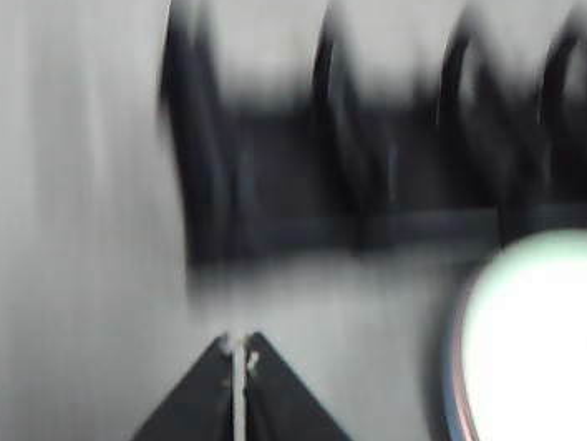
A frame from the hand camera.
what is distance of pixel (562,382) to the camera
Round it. 0.39 metres
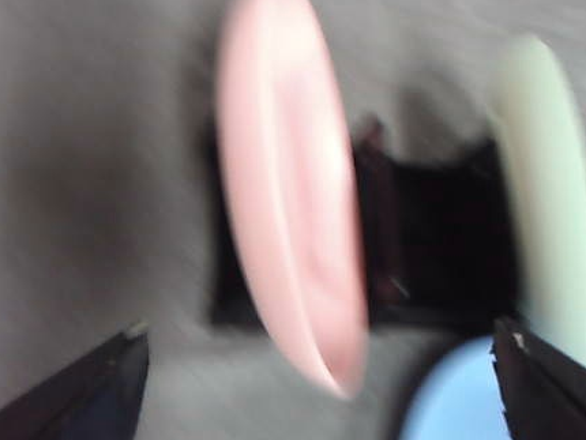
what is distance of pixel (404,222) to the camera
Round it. 0.43 metres
